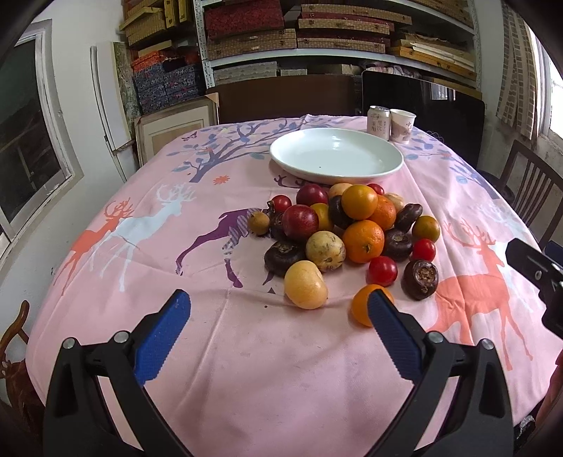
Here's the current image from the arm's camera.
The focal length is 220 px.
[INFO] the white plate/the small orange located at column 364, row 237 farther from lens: white plate
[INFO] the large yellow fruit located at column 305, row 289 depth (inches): 7
